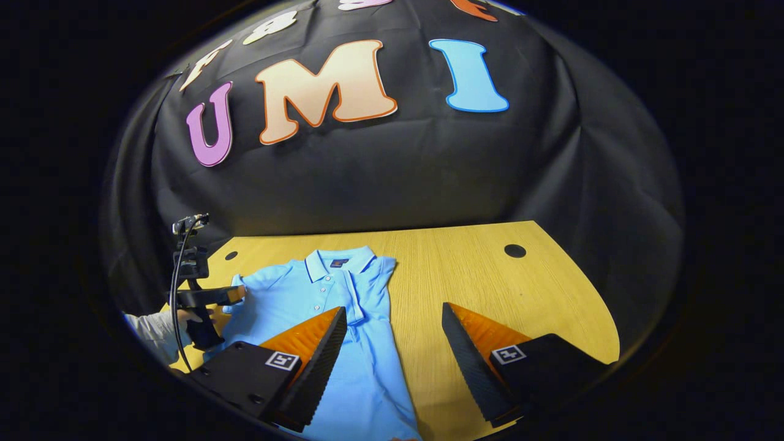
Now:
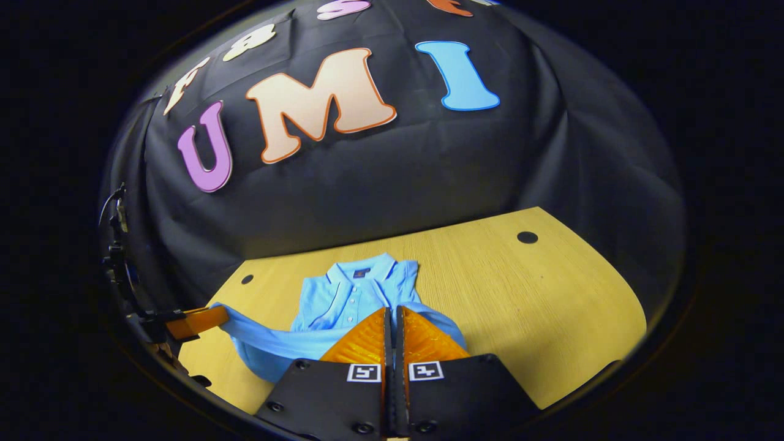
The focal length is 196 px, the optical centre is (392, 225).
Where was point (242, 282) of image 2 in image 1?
[226, 257]
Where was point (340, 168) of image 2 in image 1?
[334, 156]
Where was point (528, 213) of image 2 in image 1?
[521, 226]
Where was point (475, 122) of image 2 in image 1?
[479, 124]
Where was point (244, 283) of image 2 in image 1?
[227, 259]
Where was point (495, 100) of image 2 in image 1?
[503, 105]
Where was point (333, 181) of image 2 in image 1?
[326, 169]
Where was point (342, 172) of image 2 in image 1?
[335, 160]
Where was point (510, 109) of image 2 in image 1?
[519, 116]
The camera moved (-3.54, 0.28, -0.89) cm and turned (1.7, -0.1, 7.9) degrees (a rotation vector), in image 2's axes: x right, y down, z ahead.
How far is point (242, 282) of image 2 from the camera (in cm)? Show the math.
Match in image 1: (226, 257)
Lens distortion: too large to triangulate
Depth ≈ 47.5 cm
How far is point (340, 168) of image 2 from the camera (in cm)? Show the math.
Match in image 1: (334, 156)
Lens distortion: too large to triangulate
Depth ≈ 43.8 cm
